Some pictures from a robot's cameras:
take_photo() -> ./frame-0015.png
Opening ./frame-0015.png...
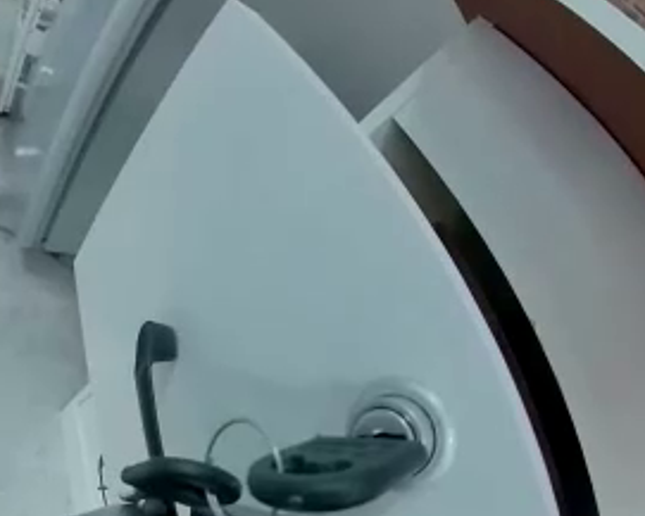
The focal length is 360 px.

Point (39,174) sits 48 cm from the camera.
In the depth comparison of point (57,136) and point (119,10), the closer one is point (119,10).
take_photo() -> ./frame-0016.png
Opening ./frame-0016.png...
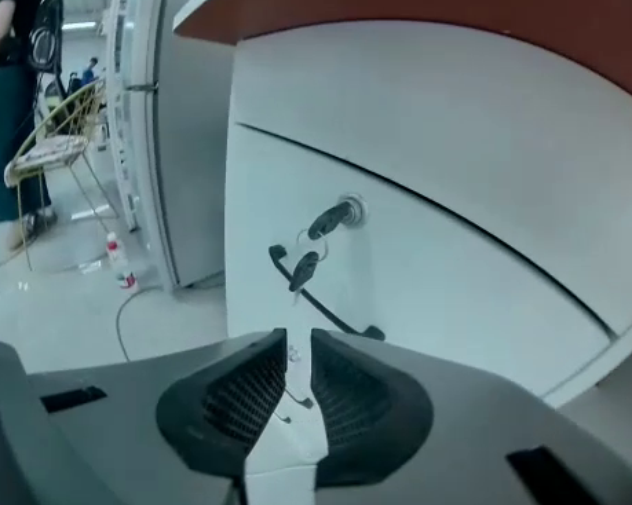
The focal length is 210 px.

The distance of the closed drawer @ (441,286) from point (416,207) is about 4 cm.
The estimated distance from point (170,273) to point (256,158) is 64 cm.
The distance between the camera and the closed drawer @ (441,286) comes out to 9 cm.
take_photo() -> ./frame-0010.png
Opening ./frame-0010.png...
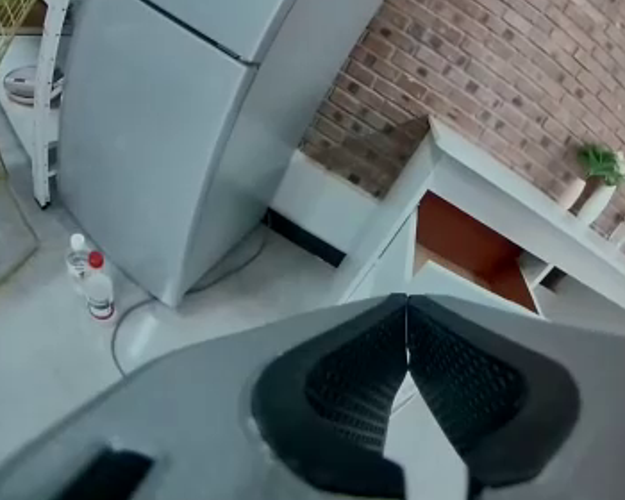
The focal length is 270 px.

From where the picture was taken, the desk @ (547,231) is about 37 cm away.
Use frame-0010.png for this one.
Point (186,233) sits 58 cm from the camera.
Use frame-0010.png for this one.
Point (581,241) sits 31 cm from the camera.
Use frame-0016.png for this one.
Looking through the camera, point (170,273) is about 60 cm away.
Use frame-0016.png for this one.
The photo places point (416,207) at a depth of 9 cm.
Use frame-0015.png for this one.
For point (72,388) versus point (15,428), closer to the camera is point (15,428).
